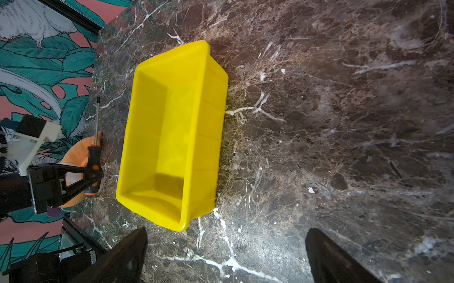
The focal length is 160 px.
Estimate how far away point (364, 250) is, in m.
0.16
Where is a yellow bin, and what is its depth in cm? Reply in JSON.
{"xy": [168, 178], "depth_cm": 31.8}
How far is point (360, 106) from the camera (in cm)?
17.4
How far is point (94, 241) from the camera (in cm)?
47.1
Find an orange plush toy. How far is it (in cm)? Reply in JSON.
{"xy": [76, 156], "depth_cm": 49.2}
